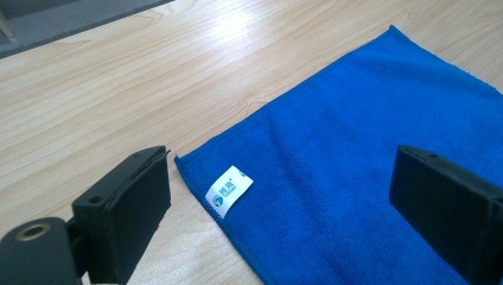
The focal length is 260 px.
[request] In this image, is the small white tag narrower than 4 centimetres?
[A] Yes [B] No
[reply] [A] Yes
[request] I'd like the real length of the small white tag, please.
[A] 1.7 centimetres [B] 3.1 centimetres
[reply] [B] 3.1 centimetres
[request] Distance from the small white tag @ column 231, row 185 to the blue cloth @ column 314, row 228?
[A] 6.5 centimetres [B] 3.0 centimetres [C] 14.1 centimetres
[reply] [A] 6.5 centimetres
